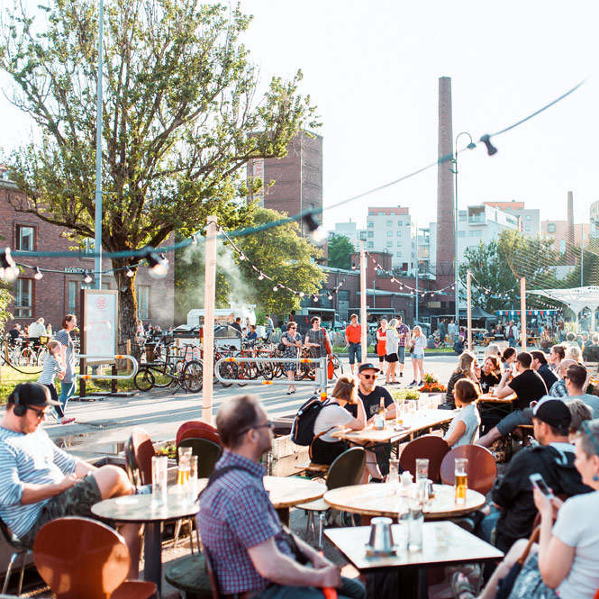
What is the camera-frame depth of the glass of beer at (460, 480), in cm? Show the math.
Opposite edges: (460, 457), (460, 504)
Actual span across the line of sight ≈ 29.5 cm
Apparent span = 504 − 457 = 47 px
Focal length ≈ 750 px
Distance = focal length × actual span ÷ apparent span = 750 × 29.5 ÷ 47 = 470.7 cm
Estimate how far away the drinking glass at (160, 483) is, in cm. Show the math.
Opposite edges: (159, 455), (159, 506)
Actual span across the line of sight ≈ 31.3 cm
Apparent span = 506 − 455 = 51 px
Distance = focal length × actual span ÷ apparent span = 750 × 31.3 ÷ 51 = 460.3 cm
